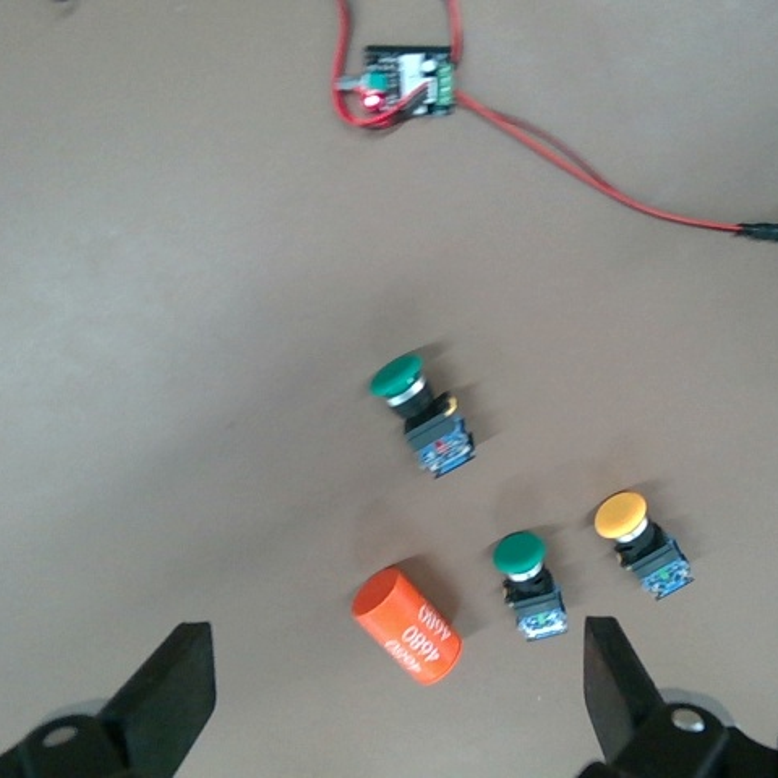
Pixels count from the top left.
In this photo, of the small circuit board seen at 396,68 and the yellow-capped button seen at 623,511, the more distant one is the yellow-capped button.
